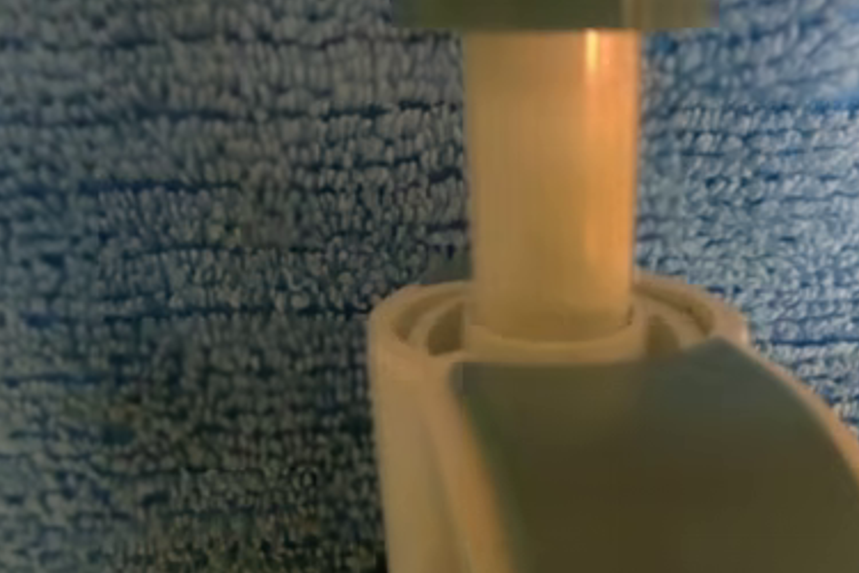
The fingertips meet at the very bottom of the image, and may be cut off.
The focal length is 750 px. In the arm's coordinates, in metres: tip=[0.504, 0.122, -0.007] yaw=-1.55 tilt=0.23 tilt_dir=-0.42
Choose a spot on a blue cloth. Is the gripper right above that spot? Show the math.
Blue cloth: pixel (131, 120)
Going straight down, the gripper lands at: (521, 571)
Error right in the image: about -0.040 m
Error up in the image: about 0.058 m
Image right, in the arm's axes = (cos(yaw), sin(yaw)) = (cos(-1.55), sin(-1.55)) = (0.021, -1.000)
Image up, in the arm's axes = (-sin(yaw), cos(yaw)) = (1.000, 0.021)
Move = error right * image right + error up * image up = -0.040 * (0.021, -1.000) + 0.058 * (1.000, 0.021) = (0.057, 0.041) m
New position = tip + move = (0.504, 0.122) + (0.057, 0.041) = (0.561, 0.163) m
Length of the move = sqrt(0.057^2 + 0.041^2) = 0.070 m
Lined up (within 0.02 m)? 0.070 >= 0.02, so no
